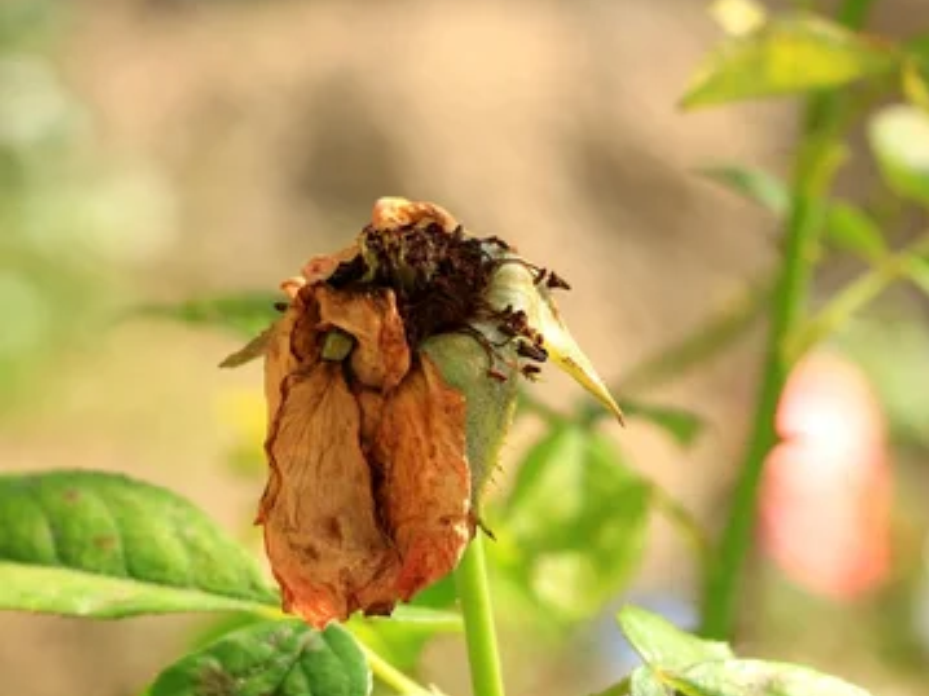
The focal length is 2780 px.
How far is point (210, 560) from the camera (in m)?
0.374
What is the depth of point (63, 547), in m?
0.374
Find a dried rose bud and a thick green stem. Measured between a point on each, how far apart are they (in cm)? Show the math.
Dried rose bud: pixel (394, 407), depth ≈ 32.6 cm
Thick green stem: pixel (811, 218), depth ≈ 49.0 cm
Offset in the image plane ≈ 7.5 cm
Depth offset = 49.0 - 32.6 = 16.4 cm
Total distance = √(offset in the image plane² + depth offset²) = √(7.5² + 16.4²) = 18.0 cm
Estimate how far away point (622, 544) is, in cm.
51.4
